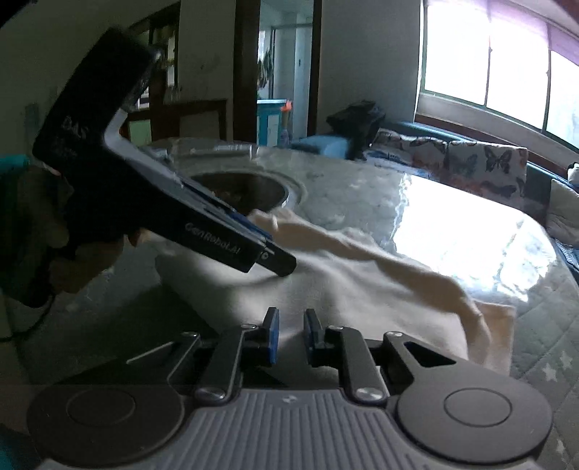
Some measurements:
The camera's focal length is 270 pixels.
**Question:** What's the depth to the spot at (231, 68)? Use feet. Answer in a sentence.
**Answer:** From the look of it, the spot at (231, 68) is 6.5 feet from the camera.

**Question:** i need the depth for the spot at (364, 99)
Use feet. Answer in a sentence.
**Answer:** The camera's distance to the spot at (364, 99) comes out to 5.6 feet.

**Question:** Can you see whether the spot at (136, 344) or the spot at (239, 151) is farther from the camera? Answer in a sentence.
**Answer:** Given the spot at (136, 344) and the spot at (239, 151), the farther one from the lens is the spot at (239, 151).

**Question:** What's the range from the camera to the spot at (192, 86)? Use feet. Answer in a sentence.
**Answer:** The camera sees the spot at (192, 86) at a depth of 7.2 feet.

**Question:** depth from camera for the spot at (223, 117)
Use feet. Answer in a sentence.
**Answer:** The spot at (223, 117) has a depth from the camera of 7.4 feet.

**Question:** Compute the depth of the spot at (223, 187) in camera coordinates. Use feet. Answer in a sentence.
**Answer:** From the lens, the spot at (223, 187) is about 1.5 feet away.

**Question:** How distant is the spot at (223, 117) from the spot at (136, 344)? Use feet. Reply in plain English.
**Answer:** Straight-line distance, the spot at (136, 344) to the spot at (223, 117): 8.2 feet.

